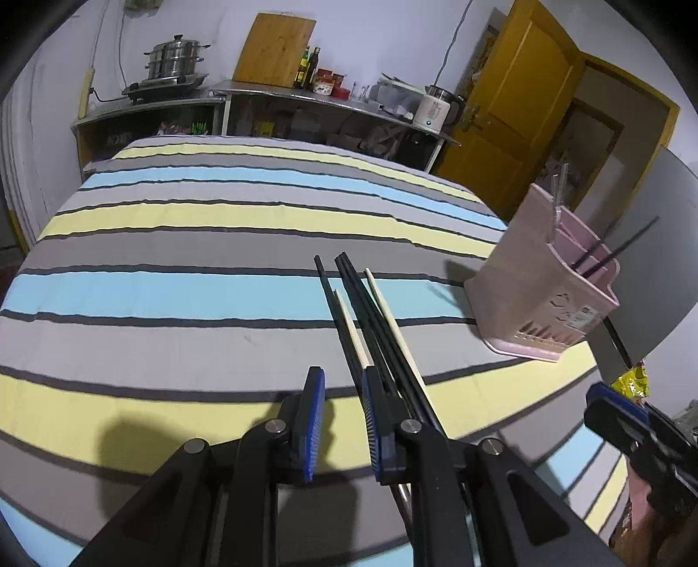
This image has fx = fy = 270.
[request] Is pixel column 431, row 343 at a shallower depth than pixel column 352, row 384?
(1) Yes
(2) No
[reply] (2)
[request] What's the z-distance of pixel column 459, row 394 from the camera?
(1) 6.9 cm
(2) 18.3 cm
(3) 11.3 cm
[reply] (2)
[request] How far is pixel column 507, row 278 from where the picture was taken?
(1) 45.8 cm
(2) 31.6 cm
(3) 66.4 cm
(4) 21.8 cm
[reply] (4)
[request] What's the as-the-crow-flies distance from pixel column 459, row 394 to pixel column 163, row 230?
(1) 29.3 cm
(2) 63.6 cm
(3) 138.1 cm
[reply] (1)
[request] Depth to pixel column 546, row 425, please.
(1) 18.4 cm
(2) 36.6 cm
[reply] (1)
[request] Roughly how far is pixel column 507, row 278 from pixel column 427, row 285 in the actual scene?
(1) 8.0 cm
(2) 3.8 cm
(3) 1.8 cm
(4) 0.9 cm
[reply] (1)
